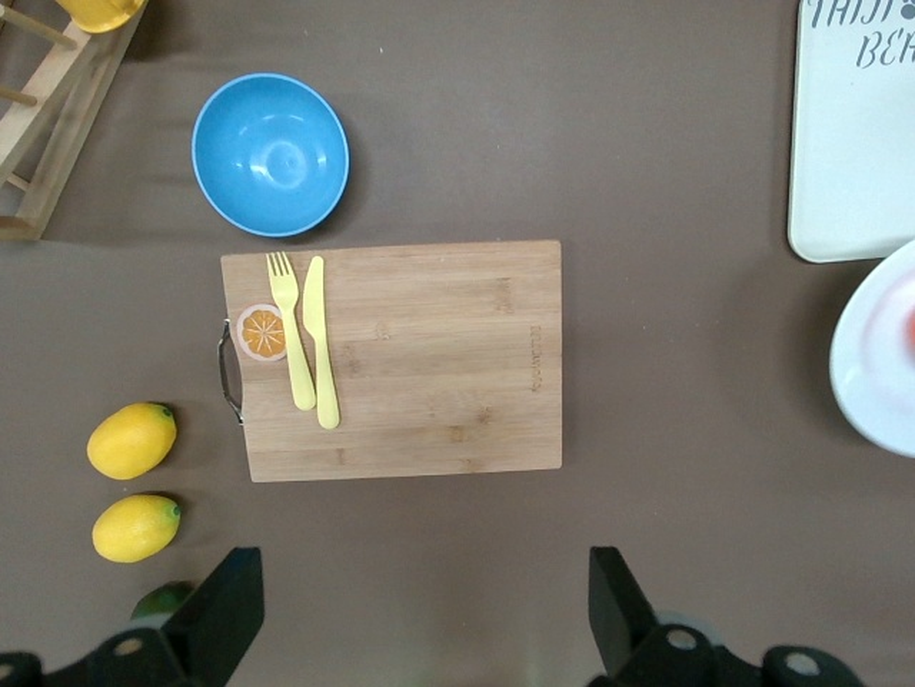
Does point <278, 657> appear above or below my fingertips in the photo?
below
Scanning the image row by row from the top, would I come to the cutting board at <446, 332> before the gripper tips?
yep
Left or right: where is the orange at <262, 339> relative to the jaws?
left
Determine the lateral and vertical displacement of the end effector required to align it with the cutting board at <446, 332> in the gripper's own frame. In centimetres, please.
left: 0.6 centimetres; up: 4.5 centimetres
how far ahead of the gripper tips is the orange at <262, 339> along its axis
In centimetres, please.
38.4 centimetres
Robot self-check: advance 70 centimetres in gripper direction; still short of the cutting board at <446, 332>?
nope
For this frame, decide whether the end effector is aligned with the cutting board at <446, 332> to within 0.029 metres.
nope
